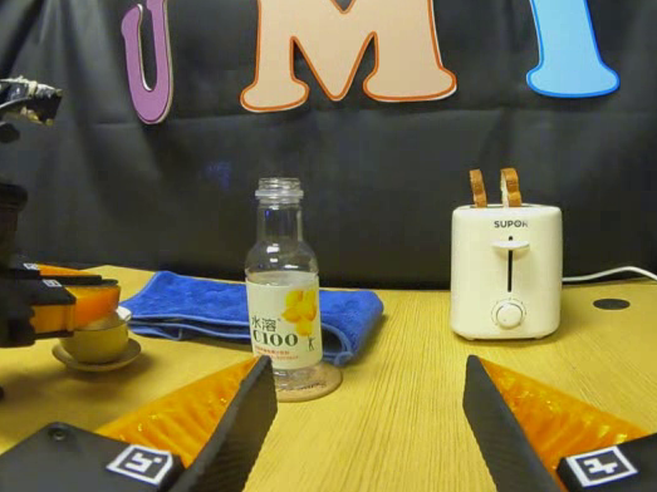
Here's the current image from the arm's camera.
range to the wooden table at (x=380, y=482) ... 20 cm
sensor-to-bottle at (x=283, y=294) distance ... 31 cm
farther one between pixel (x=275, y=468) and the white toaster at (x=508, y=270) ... the white toaster at (x=508, y=270)
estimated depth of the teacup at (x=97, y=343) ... 31 cm
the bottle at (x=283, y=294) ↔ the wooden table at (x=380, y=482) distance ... 18 cm
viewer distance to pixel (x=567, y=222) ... 55 cm
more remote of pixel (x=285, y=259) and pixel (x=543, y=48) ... pixel (x=543, y=48)
